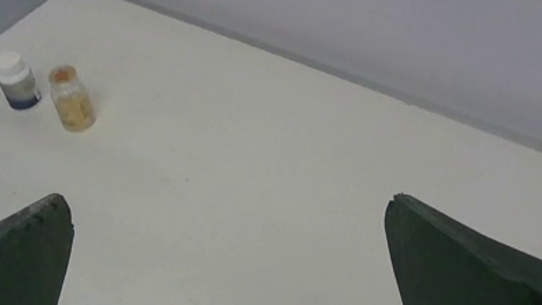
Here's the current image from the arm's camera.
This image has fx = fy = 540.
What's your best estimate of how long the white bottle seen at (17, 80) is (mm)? approx. 91 millimetres
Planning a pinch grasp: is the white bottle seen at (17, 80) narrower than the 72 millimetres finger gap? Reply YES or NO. YES
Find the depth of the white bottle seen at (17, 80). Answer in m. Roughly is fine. approx. 0.80 metres
